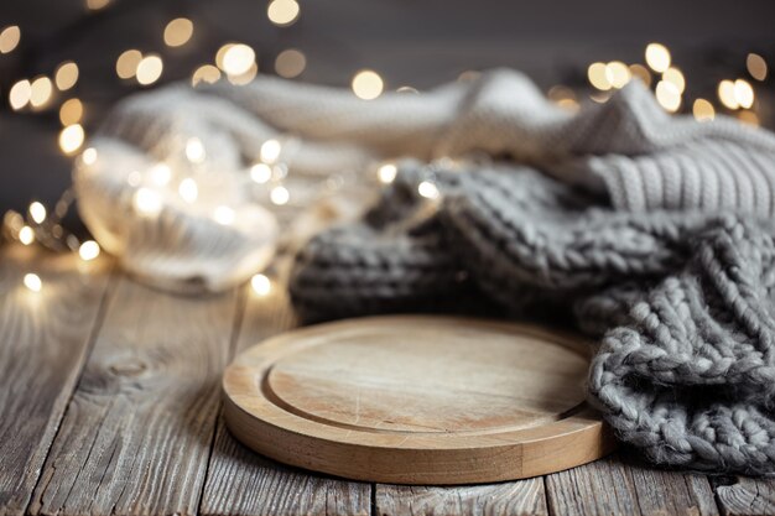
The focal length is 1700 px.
Given 200cm, is the round wooden tray nearer the camera than that?
=> Yes.
From where this photo was taken, how far away is pixel column 539, row 178? Give it in centimeters.
=> 131.4cm.
how far away is pixel column 410, row 201 from the camera in this shot
Give it in centimeters.
=> 132.0cm.
